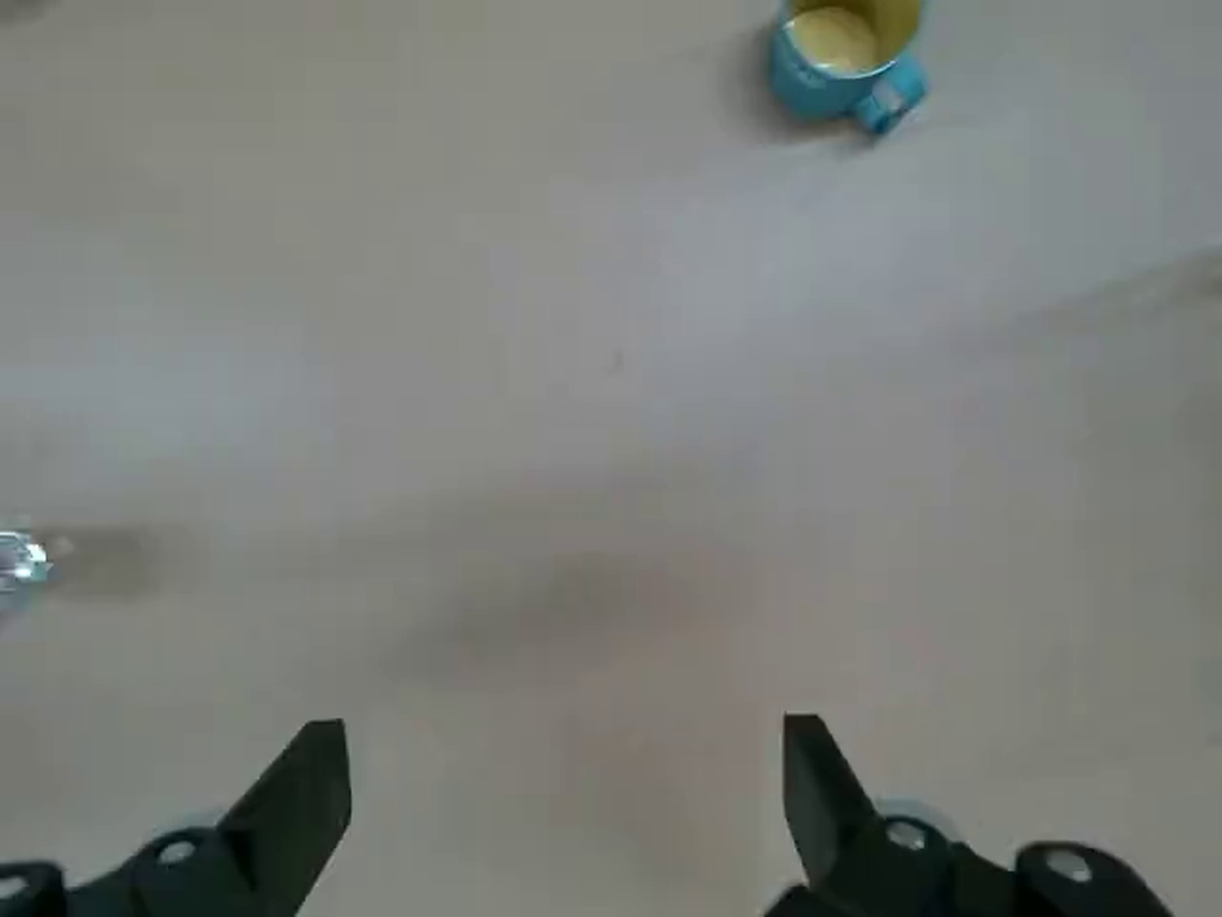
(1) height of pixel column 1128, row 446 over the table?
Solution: 0.0 cm
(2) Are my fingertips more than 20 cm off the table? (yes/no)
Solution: Yes
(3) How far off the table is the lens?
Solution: 55.0 cm
